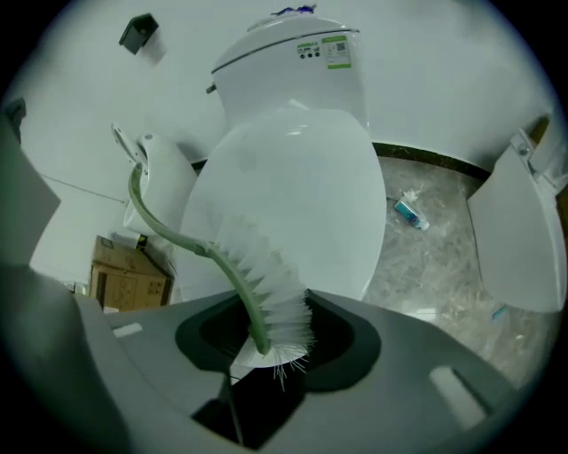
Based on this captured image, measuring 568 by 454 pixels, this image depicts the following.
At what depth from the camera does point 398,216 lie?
49.2 cm

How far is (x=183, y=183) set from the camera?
0.783m

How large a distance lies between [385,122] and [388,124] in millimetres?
17

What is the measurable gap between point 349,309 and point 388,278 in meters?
0.567

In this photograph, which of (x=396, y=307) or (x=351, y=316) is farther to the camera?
(x=396, y=307)

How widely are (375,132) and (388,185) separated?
27.9 cm

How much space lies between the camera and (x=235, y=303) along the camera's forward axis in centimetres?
7.1

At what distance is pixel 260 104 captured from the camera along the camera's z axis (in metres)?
0.293

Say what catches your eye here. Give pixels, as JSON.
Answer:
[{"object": "toilet lid", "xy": [302, 169]}, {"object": "toilet brush", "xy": [264, 283]}]

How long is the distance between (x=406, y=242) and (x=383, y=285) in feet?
0.692

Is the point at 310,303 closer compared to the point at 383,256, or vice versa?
the point at 310,303

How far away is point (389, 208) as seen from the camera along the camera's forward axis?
1.706 feet

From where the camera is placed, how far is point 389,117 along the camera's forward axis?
1.353 feet

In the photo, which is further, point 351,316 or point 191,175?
point 191,175

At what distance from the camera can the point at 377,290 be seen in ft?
1.413

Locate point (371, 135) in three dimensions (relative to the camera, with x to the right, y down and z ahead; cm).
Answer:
(45.8, -45.2, 53.8)

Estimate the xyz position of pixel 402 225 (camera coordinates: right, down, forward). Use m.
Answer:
(0.533, 0.011, 0.476)

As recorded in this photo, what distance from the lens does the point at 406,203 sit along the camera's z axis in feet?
1.471
